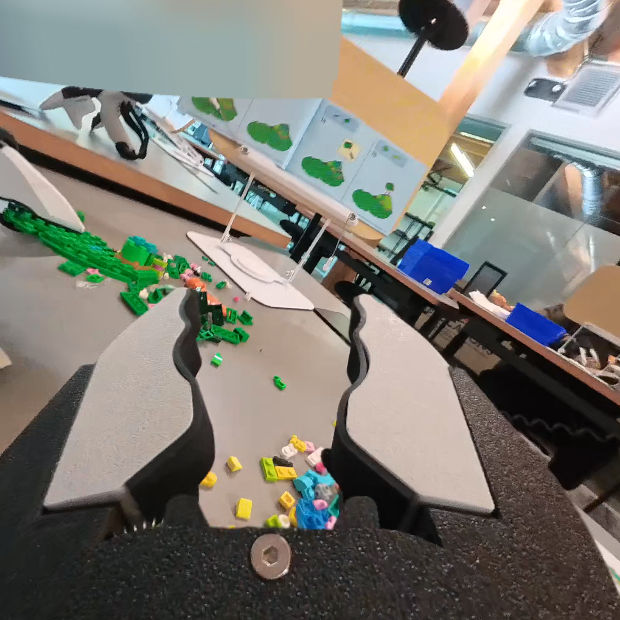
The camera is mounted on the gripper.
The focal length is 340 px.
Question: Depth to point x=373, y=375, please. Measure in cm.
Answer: 8.9 centimeters

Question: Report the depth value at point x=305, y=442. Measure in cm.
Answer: 27.3 centimeters

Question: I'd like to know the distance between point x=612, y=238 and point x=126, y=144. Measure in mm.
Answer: 3917 millimeters

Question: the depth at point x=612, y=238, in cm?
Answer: 324.1 centimeters

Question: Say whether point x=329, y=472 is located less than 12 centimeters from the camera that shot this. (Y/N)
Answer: N

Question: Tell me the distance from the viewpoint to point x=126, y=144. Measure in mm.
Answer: 590 millimeters

